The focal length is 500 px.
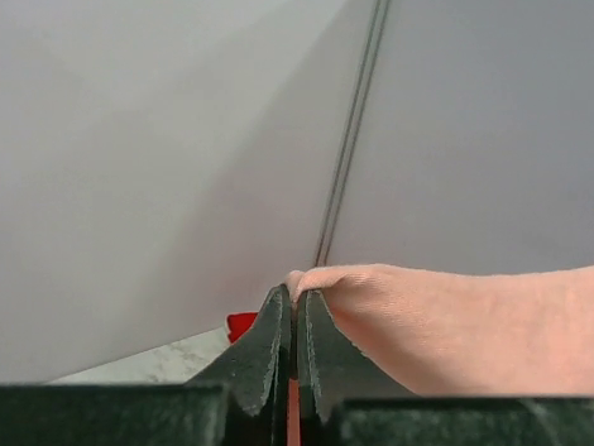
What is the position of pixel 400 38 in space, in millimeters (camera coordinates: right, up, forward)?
(218, 390, 1048)

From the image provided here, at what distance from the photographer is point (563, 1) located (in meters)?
0.796

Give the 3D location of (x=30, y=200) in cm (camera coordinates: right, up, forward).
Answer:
(-40.8, 3.5, 75.8)

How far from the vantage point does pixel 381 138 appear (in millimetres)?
1121

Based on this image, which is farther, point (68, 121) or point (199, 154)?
point (199, 154)

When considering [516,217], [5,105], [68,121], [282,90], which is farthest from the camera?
[282,90]

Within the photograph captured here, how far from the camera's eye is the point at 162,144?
872 mm

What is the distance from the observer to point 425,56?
3.307 ft

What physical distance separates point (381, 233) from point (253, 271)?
12.31 inches

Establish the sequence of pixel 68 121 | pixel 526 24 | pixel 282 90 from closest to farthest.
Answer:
pixel 68 121 < pixel 526 24 < pixel 282 90

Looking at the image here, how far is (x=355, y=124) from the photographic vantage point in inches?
45.98

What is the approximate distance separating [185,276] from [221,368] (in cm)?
97.7

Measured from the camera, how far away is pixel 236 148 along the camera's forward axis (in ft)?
3.233

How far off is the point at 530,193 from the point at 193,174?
618 millimetres

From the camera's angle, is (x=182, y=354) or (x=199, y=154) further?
(x=182, y=354)

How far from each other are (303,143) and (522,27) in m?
0.480

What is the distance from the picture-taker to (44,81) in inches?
27.58

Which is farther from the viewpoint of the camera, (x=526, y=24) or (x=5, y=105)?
(x=526, y=24)

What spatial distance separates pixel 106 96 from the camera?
77.0 cm

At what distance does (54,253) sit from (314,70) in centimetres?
61.0

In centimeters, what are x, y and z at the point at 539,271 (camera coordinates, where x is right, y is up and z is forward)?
(44.0, -8.7, 89.0)

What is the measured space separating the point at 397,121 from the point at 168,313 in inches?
25.29

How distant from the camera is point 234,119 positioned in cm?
95.2
